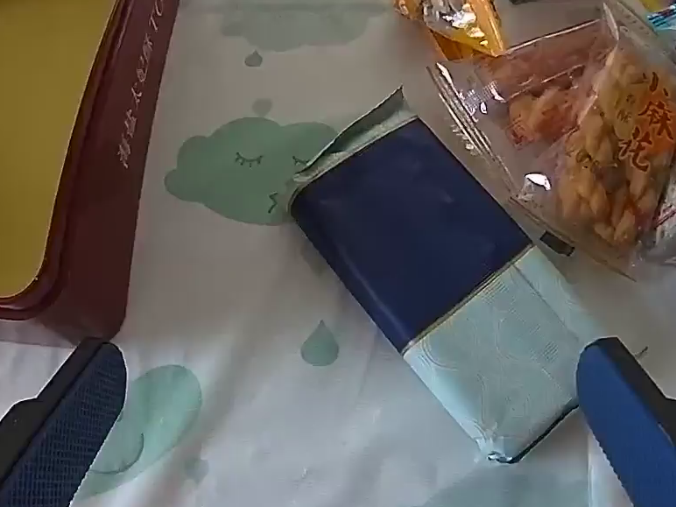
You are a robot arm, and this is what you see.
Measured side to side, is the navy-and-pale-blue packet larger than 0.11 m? no
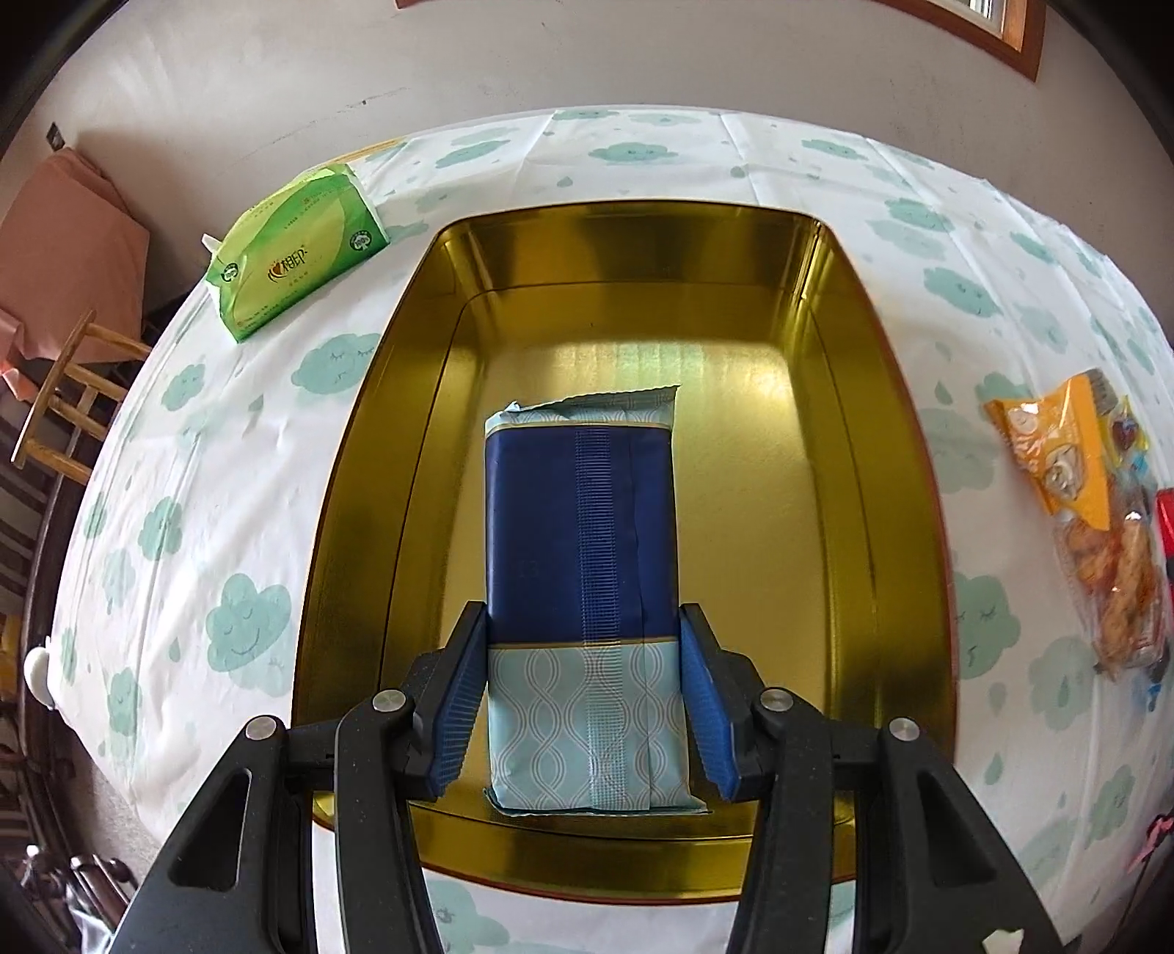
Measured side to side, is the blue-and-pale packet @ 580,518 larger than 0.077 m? no
